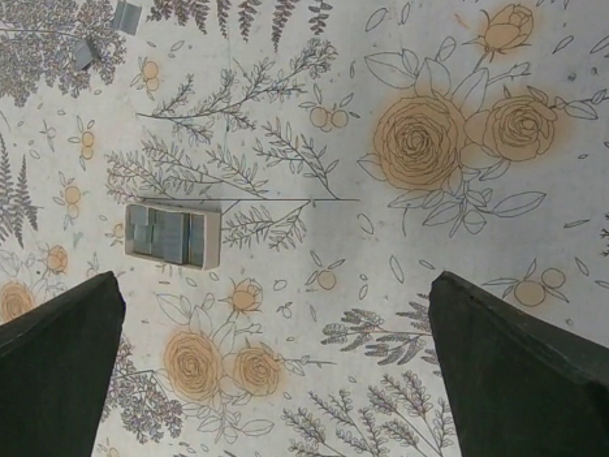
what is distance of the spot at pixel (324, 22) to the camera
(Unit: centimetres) Roughly 25.9 cm from the viewpoint.
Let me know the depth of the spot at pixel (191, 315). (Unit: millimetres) Close to 309 mm.
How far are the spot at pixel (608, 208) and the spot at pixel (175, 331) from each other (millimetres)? It's about 222 mm.
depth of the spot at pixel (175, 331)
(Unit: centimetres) Approximately 31.5 cm.
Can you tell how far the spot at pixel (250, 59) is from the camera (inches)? The camera is 10.9 in from the spot at pixel (250, 59).
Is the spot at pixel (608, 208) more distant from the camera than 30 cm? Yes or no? No
